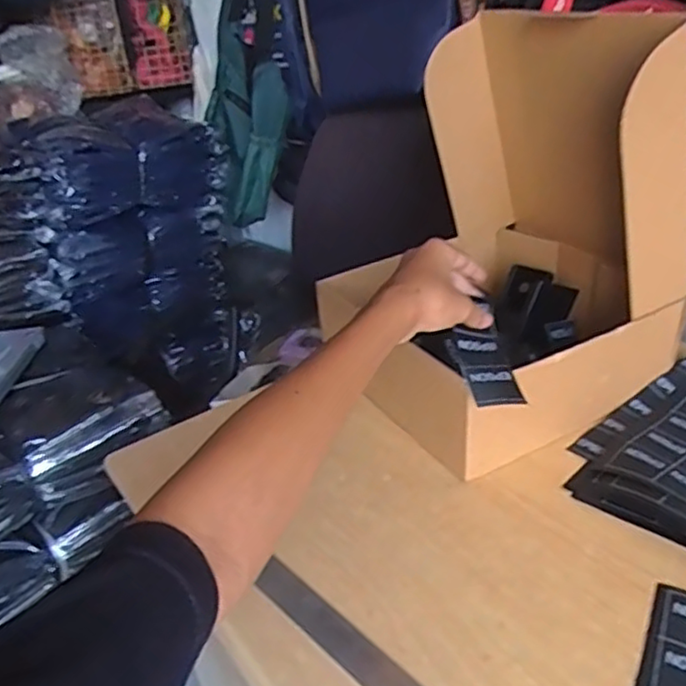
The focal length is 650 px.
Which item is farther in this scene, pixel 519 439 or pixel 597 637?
pixel 519 439

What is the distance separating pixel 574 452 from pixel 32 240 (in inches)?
43.72

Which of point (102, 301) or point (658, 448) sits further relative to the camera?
point (102, 301)

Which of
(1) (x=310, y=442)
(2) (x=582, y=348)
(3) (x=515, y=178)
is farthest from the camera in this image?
(3) (x=515, y=178)

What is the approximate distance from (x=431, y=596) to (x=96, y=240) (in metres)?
1.110

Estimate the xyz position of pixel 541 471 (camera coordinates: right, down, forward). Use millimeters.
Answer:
(172, 111, 561)

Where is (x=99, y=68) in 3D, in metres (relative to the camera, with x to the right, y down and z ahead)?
(-0.586, -0.660, 1.566)

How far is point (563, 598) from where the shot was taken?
0.449 m

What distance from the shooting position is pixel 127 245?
138.9 centimetres

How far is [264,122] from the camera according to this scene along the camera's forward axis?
1309 millimetres

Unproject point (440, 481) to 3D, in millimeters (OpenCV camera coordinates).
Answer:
(85, 120, 565)

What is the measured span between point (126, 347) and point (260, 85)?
0.614m

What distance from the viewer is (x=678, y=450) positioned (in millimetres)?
562

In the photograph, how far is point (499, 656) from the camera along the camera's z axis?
1.364 ft

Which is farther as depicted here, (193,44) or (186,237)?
(193,44)

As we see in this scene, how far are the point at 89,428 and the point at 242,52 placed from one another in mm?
900

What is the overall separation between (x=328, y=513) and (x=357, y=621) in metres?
0.104

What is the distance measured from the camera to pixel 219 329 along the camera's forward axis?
1.609 metres

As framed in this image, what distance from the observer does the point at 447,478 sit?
566 mm

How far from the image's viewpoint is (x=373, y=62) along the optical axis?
1.165 m

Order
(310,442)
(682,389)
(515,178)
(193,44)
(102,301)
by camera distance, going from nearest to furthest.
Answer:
(310,442) → (682,389) → (515,178) → (102,301) → (193,44)

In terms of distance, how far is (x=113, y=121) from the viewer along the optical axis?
1.425 metres

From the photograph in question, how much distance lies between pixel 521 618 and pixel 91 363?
952 mm
